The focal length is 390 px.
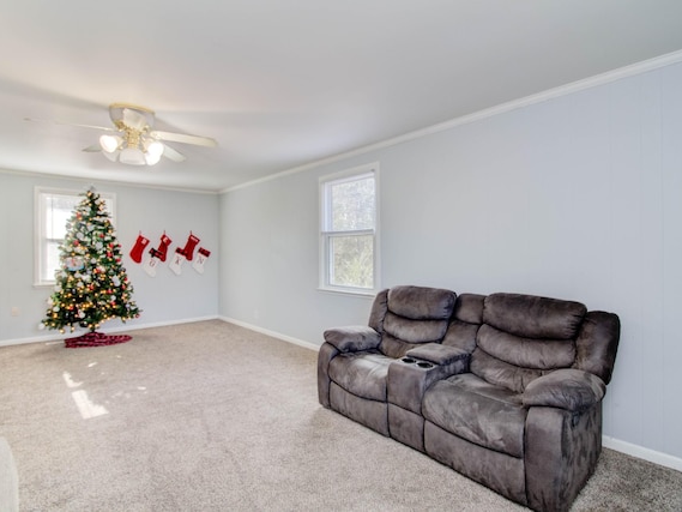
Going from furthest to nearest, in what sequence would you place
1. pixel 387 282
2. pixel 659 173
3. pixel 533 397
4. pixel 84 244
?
pixel 84 244 > pixel 387 282 > pixel 659 173 > pixel 533 397

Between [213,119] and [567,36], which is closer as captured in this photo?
[567,36]

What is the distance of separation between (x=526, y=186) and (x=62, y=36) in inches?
125

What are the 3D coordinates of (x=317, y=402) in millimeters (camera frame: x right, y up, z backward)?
(-210, -1274, -3381)

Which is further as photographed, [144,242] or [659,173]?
[144,242]

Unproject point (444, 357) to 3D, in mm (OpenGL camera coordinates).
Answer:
(707, -700, -2674)

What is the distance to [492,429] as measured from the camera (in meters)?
2.10

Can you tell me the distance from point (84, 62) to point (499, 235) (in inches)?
125

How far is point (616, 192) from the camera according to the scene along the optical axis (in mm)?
2605

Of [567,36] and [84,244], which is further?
[84,244]

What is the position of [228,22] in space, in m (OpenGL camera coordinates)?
(-0.58, 1.19, -1.98)

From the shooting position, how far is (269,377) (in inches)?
159

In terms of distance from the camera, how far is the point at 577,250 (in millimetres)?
2783

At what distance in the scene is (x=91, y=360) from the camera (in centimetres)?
469

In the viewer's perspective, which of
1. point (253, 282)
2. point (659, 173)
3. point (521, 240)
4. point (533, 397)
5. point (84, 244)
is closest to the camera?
point (533, 397)

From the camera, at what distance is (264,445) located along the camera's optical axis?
2.64m

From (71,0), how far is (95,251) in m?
4.47

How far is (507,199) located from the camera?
317 centimetres

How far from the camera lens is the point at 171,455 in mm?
2524

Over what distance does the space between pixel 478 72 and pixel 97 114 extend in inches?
118

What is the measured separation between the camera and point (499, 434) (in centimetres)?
207

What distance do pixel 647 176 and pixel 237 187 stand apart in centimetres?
574

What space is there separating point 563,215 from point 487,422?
1.63 m
